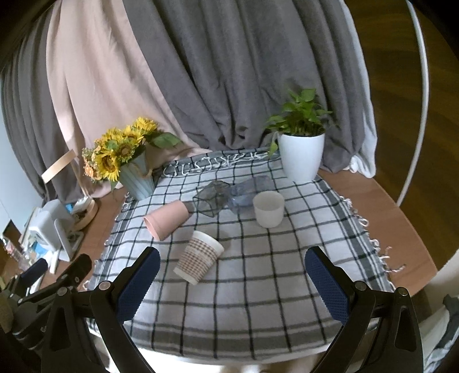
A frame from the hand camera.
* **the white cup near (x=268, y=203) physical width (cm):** 6.3
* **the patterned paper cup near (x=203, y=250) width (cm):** 5.8
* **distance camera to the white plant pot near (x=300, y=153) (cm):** 43.5
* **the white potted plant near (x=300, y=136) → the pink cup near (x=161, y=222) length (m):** 0.400
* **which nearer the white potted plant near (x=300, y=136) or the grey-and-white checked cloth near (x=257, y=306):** grey-and-white checked cloth
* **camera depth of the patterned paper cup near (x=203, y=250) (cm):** 31.0
